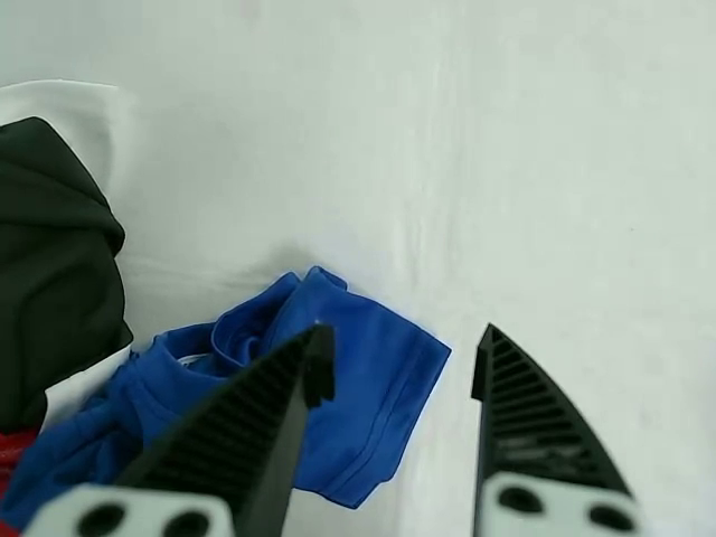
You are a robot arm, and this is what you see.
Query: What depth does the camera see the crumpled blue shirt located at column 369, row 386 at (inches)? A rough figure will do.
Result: I'd say 10in.
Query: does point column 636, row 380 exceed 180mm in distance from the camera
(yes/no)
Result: Yes.
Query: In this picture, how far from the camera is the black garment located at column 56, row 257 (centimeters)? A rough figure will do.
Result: Estimated at 23cm.
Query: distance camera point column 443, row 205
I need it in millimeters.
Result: 260mm.
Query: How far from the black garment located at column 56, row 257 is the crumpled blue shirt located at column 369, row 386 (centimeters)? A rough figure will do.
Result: I'd say 16cm.
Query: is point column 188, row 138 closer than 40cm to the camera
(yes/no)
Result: Yes.
